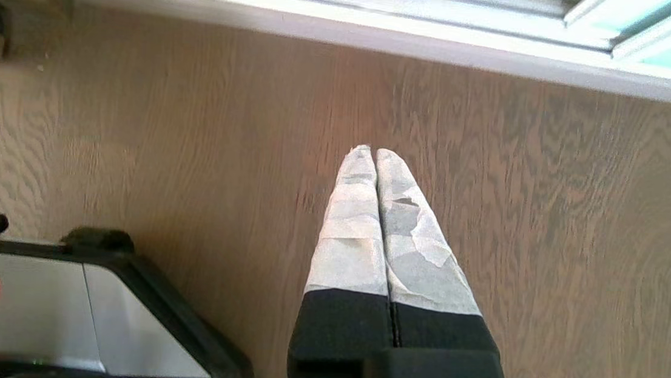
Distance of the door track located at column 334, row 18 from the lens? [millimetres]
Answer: 601
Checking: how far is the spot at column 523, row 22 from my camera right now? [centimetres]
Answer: 60.3
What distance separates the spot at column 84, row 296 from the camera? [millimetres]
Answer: 412
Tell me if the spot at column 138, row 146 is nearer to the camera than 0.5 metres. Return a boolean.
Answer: false
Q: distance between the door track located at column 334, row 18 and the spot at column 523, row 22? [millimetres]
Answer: 296
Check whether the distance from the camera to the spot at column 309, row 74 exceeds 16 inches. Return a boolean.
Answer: true
